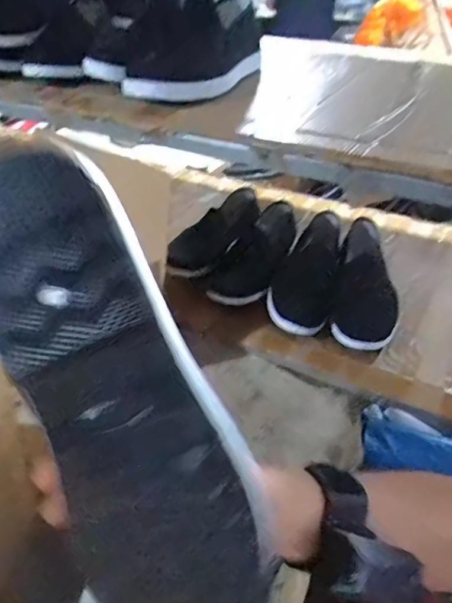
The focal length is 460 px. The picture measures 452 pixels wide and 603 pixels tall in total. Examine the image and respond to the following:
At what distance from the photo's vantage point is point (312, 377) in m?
0.667

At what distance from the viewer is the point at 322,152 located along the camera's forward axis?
48.2 cm

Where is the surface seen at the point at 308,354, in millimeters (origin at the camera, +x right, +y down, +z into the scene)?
(120, 79, 664)

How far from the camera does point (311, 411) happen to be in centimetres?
66.6

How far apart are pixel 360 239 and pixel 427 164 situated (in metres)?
0.350

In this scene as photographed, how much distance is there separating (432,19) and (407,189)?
1197 mm

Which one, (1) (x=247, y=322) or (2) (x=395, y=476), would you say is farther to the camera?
(1) (x=247, y=322)

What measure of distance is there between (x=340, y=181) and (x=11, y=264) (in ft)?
1.311

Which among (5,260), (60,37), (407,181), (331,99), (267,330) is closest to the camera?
(5,260)

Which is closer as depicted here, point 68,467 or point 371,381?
point 68,467

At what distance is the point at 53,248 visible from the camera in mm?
190

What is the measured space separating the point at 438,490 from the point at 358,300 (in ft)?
1.477

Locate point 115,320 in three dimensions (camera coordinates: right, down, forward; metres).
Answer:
(-0.046, 0.008, 0.190)

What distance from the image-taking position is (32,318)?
7.49 inches

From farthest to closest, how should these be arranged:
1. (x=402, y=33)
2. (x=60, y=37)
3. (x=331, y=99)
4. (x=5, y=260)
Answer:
(x=402, y=33) > (x=331, y=99) > (x=60, y=37) > (x=5, y=260)

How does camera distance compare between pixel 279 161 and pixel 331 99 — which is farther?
pixel 331 99

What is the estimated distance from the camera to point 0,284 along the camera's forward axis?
0.187 meters

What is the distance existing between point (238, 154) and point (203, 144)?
47mm

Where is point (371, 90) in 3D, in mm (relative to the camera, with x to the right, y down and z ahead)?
(253, -359, 848)

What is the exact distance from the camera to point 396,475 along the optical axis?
13.43 inches

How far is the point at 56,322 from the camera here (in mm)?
192

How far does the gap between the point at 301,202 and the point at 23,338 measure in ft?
3.219

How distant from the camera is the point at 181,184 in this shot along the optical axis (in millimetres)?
1154
